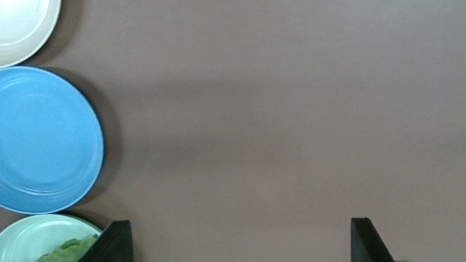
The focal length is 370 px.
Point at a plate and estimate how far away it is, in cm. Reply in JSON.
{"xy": [29, 130], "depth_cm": 50.2}
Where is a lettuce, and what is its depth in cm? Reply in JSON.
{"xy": [63, 257], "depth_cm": 50.2}
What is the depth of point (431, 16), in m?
0.474
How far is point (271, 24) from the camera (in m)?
0.480
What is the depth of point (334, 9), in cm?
47.5
